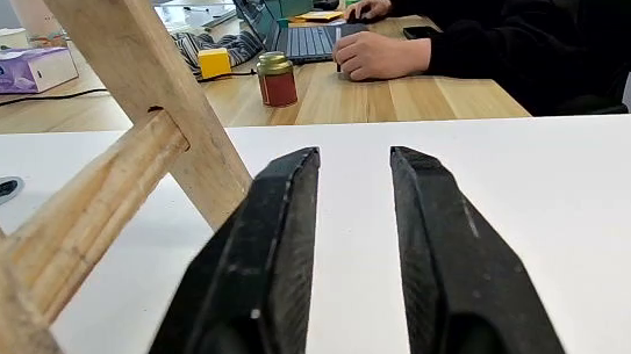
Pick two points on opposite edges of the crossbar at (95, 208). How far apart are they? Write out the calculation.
Actual span ≈ 2.4 cm
Endpoints: (65, 185), (121, 229)
Apparent span = sqrt((121 - 65)^2 + (229 - 185)^2) = 71 px
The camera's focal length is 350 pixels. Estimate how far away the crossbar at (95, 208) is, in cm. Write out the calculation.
Depth = focal length * actual span / apparent span = 350 * 2.4 / 71 = 11.8 cm
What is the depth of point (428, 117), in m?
0.479
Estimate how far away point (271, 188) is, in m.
0.071
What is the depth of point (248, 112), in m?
0.523
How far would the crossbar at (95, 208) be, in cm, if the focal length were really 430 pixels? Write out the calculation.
Depth = focal length * actual span / apparent span = 430 * 2.4 / 71 = 14.5 cm
